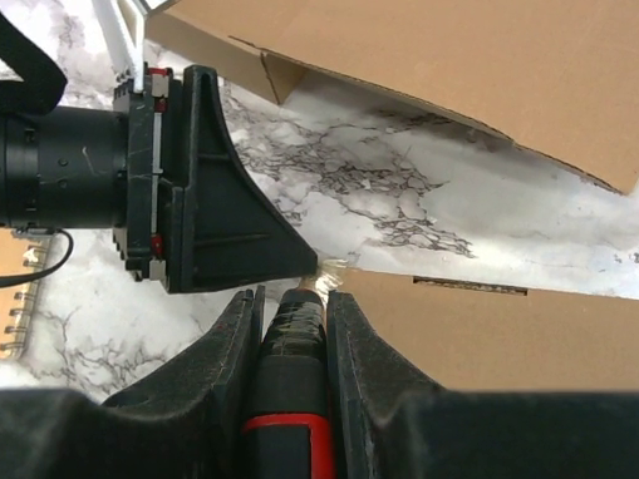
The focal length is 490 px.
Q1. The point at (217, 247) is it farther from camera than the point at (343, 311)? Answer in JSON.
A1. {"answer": true}

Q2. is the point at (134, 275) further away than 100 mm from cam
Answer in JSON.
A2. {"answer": true}

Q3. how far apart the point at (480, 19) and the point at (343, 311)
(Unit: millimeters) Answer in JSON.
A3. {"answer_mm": 254}

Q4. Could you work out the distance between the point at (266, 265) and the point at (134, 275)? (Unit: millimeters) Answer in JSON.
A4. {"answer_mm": 65}

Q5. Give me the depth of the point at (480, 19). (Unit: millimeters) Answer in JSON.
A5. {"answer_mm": 302}

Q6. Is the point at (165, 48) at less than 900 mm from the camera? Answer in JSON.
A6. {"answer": true}

